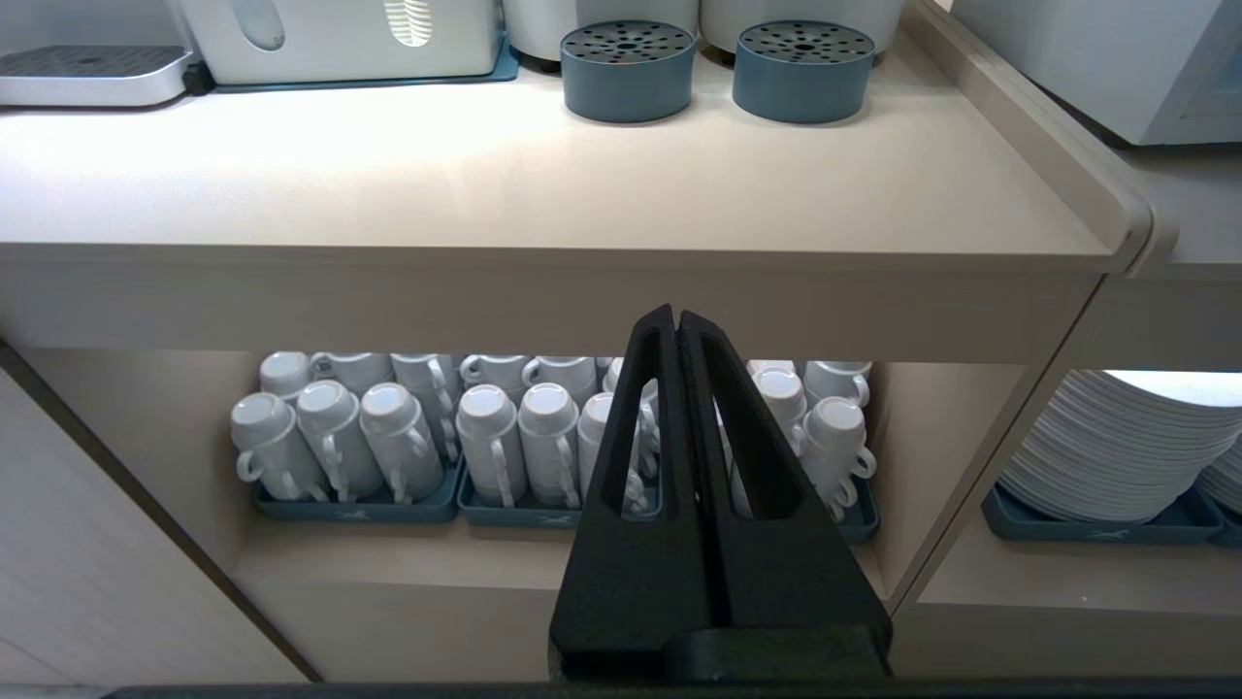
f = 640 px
Physically, the cup near (277, 462) is about 144 millimeters in length.
